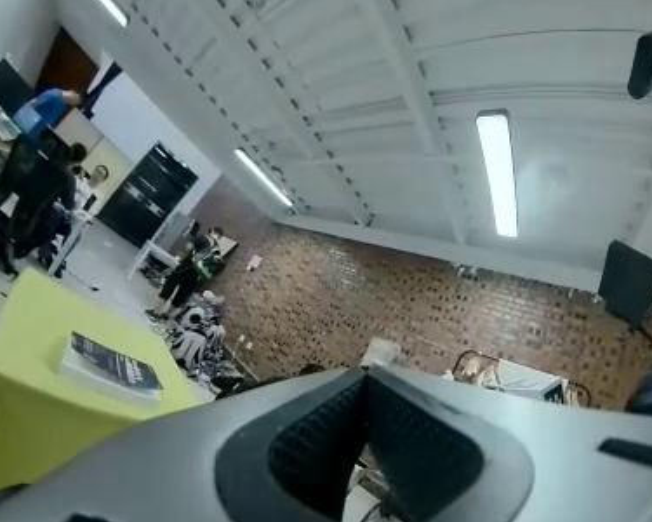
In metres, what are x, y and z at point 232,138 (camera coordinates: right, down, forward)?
(-1.508, -1.884, 3.778)

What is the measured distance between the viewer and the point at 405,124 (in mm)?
2054

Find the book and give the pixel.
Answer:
[115,366]

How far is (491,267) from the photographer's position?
246.0cm

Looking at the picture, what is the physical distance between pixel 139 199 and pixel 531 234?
30.601 feet

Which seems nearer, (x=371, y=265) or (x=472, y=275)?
(x=472, y=275)

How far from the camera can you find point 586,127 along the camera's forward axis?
43.39 inches

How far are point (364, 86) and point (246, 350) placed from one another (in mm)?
3775

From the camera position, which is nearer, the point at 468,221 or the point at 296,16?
the point at 296,16

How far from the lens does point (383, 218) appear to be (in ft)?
12.44

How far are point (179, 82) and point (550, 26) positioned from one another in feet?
13.93

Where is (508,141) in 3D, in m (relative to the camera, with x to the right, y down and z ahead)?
(1.042, -0.679, 1.195)

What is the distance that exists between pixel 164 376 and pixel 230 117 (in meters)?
3.83

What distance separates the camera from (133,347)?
2.791 ft

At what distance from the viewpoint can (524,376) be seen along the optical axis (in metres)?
1.54

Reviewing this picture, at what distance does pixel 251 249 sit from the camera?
531.6 cm

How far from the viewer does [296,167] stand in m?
3.91

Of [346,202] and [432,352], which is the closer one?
[432,352]
